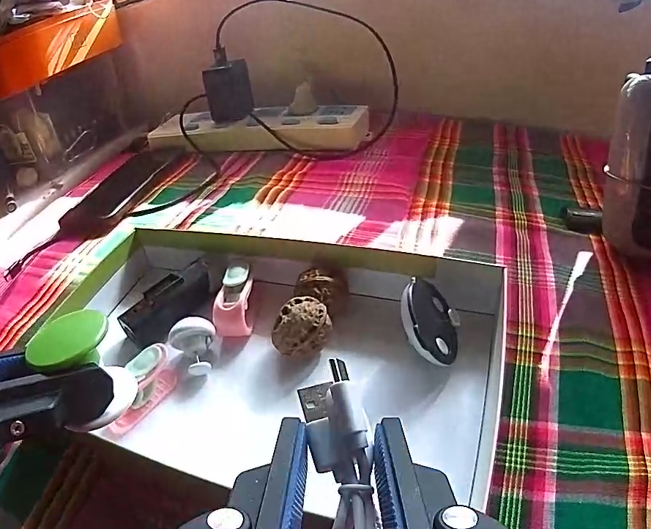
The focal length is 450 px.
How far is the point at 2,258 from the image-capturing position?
374 mm

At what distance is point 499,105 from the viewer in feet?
1.579

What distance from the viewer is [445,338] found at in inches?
8.48

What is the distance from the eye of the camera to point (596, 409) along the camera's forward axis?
0.185 meters

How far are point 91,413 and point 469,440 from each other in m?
0.155

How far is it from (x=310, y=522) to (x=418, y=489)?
0.076 meters

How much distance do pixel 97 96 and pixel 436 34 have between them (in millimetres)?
468

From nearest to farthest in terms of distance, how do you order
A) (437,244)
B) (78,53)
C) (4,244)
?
(437,244) → (4,244) → (78,53)

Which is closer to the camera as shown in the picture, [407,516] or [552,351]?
[407,516]

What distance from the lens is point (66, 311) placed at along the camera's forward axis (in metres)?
0.239

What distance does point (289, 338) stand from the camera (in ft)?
0.714

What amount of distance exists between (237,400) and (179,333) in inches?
1.84

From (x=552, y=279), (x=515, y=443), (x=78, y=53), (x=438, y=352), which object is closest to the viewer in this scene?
(x=515, y=443)

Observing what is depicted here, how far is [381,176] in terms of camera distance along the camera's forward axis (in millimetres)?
390

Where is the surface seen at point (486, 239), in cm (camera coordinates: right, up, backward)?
(11.3, 2.0, -30.2)

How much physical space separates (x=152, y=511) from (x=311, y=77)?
51.3 cm

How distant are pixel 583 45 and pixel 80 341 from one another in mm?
523

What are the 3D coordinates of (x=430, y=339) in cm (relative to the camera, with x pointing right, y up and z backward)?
(4.9, -3.4, -20.4)

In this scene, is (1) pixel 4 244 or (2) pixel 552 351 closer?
(2) pixel 552 351

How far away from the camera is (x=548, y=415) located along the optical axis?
0.188 meters

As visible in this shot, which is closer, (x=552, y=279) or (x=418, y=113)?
(x=552, y=279)

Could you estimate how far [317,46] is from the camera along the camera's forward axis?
0.514 m

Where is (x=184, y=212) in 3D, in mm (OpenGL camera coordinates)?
(-123, 48, -379)
